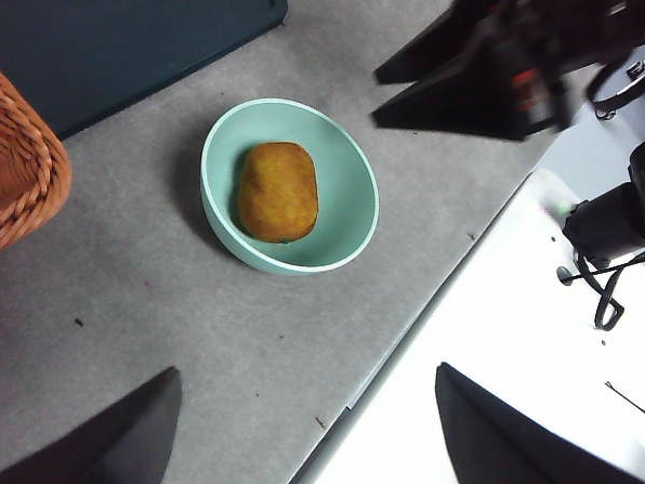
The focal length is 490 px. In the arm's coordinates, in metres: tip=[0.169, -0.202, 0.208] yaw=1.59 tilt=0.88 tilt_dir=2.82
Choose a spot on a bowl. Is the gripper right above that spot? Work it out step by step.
Bowl: at (351, 207)
Where the gripper would land: (190, 448)
Gap right in the image: about 0.089 m
Gap up in the image: about 0.157 m
Image right, in the arm's axes = (cos(yaw), sin(yaw)) = (cos(1.59), sin(1.59)) = (-0.019, 1.000)
Image up, in the arm's axes = (-sin(yaw), cos(yaw)) = (-1.000, -0.019)
Move = gap right * image right + gap up * image up = 0.089 * (-0.019, 1.000) + 0.157 * (-1.000, -0.019) = (-0.159, 0.086) m
Target = tip + move = (0.169, -0.202) + (-0.159, 0.086) = (0.010, -0.116) m
Length of the move = sqrt((-0.159)^2 + 0.086^2) = 0.181 m
Lined up (within 0.02 m)? 0.181 >= 0.02, so no
